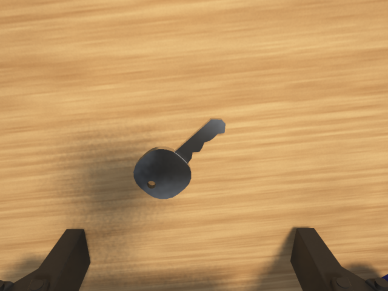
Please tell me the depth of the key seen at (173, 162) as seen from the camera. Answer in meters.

0.123 meters

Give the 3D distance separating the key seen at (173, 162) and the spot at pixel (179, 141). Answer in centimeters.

1.0 centimeters

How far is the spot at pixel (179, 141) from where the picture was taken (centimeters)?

12.2 centimeters

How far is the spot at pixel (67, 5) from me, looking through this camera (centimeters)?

9.9 centimeters

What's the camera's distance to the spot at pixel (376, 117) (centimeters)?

12.0 centimeters

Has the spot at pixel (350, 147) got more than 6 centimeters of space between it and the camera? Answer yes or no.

yes

